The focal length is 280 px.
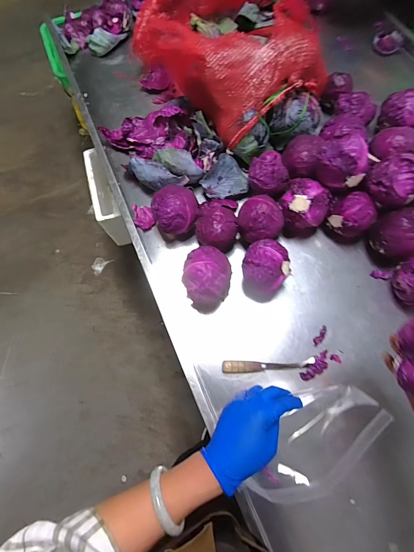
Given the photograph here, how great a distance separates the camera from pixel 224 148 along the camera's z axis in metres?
0.79

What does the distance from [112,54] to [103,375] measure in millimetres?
1324

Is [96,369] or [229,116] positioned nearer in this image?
[229,116]

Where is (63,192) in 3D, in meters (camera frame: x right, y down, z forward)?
(-0.872, -0.508, 1.727)

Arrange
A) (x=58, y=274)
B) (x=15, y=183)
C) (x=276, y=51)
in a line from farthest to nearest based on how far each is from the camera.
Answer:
(x=15, y=183) → (x=58, y=274) → (x=276, y=51)

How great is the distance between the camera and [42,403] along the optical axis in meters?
1.31

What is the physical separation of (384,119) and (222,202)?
0.50m

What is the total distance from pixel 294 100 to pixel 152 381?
4.019ft

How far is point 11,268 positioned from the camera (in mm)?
1581

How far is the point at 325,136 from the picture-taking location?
2.448ft

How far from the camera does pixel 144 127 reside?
2.772 feet

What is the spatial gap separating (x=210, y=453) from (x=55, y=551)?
17.2 cm

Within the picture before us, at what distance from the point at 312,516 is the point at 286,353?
0.31 meters

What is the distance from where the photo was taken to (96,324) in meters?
1.46

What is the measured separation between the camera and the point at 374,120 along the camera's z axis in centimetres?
82.5

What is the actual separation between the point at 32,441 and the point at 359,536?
1302 millimetres

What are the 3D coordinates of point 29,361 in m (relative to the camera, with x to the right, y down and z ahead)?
(-0.856, 0.412, 1.370)

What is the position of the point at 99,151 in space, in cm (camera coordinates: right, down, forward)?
(-30.9, -35.8, 81.9)

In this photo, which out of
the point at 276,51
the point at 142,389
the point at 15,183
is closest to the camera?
the point at 276,51

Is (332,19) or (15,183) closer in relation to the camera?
(332,19)

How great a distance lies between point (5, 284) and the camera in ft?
4.99

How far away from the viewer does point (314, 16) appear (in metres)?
1.06
